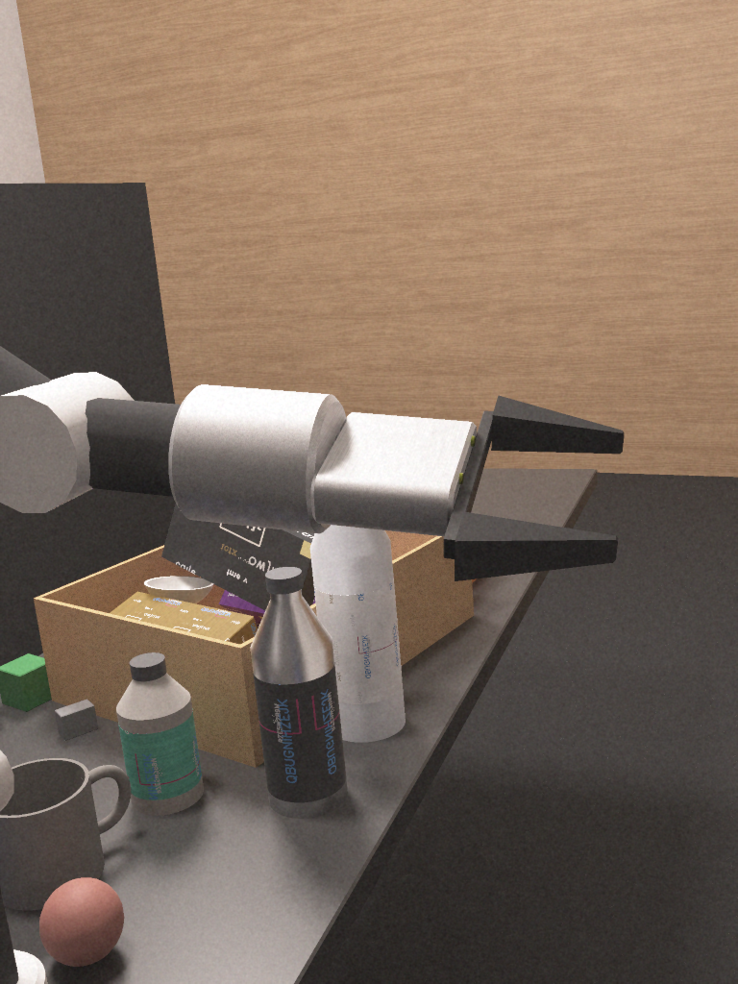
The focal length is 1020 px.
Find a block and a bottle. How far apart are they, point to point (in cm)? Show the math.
Block: pixel (76, 720), depth ≈ 103.1 cm
Bottle: pixel (298, 702), depth ≈ 83.2 cm
Gap in the image plane ≈ 24.4 cm
Depth gap = 103.1 − 83.2 = 19.9 cm
Straight-line distance = √(gap in the image plane² + depth gap²) = √(24.4² + 19.9²) = 31.5 cm
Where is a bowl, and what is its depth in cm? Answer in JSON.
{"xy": [180, 584], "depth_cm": 116.9}
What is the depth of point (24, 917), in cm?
76.5
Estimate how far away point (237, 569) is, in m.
1.12
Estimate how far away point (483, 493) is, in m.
1.78
